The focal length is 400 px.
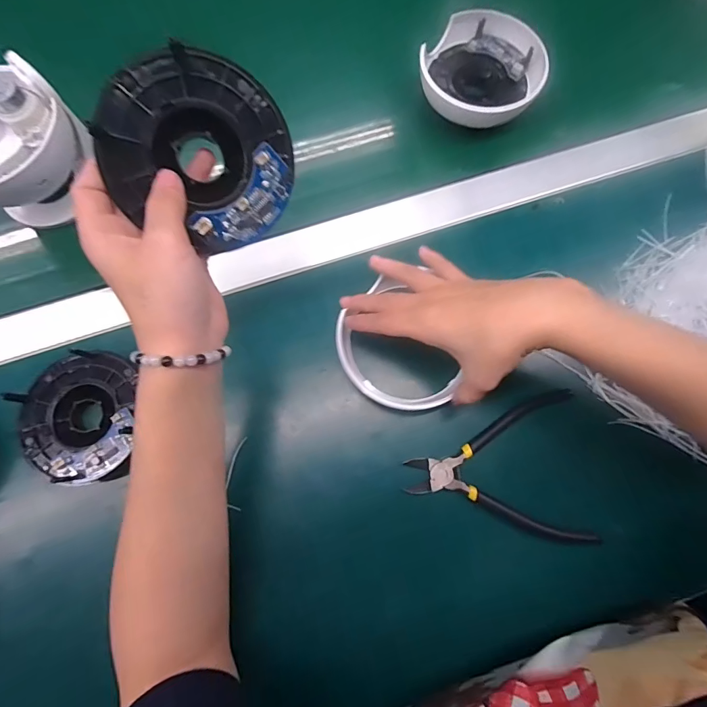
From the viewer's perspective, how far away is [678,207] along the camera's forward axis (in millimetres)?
375

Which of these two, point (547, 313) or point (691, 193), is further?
point (691, 193)

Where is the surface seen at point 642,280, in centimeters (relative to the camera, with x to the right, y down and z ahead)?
(26.2, -6.6, 35.9)

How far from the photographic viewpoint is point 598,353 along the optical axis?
0.236 m

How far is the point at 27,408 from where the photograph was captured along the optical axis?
0.321 m

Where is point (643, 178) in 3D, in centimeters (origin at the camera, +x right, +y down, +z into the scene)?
(27.7, -16.7, 37.7)

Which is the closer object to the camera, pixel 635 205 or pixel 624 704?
pixel 624 704

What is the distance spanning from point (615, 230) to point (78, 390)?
493 millimetres

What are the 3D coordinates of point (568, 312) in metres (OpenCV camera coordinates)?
(0.126, -0.024, 0.233)

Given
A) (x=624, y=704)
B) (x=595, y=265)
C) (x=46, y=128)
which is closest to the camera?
(x=624, y=704)

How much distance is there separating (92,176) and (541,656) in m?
0.386

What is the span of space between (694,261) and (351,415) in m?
0.338

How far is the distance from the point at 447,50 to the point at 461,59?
0.017 metres

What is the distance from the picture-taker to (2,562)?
31.9 centimetres

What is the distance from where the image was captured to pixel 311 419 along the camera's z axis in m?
0.337

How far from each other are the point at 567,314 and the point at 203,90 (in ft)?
0.788

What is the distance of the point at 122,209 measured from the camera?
0.226m

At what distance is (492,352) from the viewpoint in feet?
0.841

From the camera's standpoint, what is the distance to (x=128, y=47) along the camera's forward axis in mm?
595

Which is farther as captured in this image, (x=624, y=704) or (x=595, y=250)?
(x=595, y=250)

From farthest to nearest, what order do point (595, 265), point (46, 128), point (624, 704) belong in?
point (595, 265)
point (46, 128)
point (624, 704)

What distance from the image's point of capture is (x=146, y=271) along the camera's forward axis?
19.9cm

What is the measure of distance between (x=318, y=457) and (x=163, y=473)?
12.9cm
